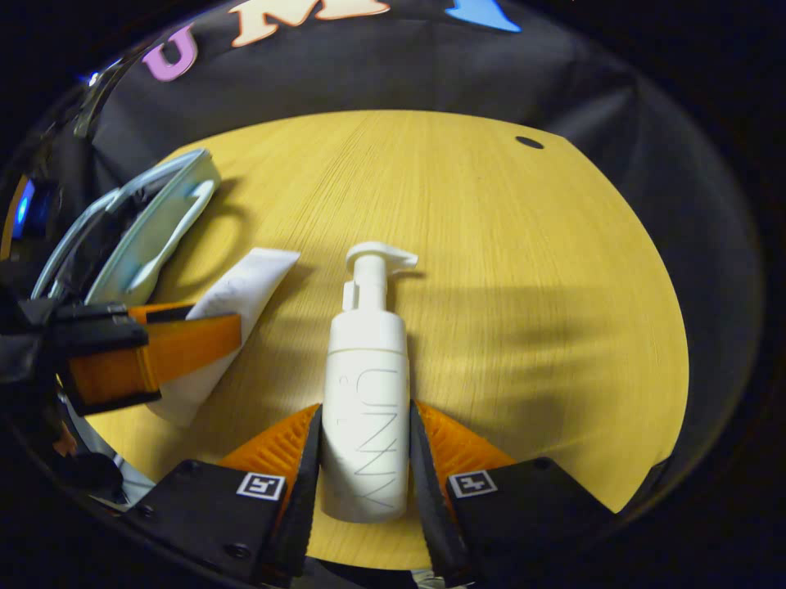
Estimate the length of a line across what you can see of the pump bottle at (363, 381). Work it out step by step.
Actual size ~ 4.2 cm
Endpoints: (325, 380), (407, 384)
Size in the image = sqrt((407 - 325)**2 + (384 - 380)**2) = 82 px
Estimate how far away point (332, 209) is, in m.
0.27
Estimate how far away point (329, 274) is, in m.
0.22
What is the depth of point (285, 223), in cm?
27.1
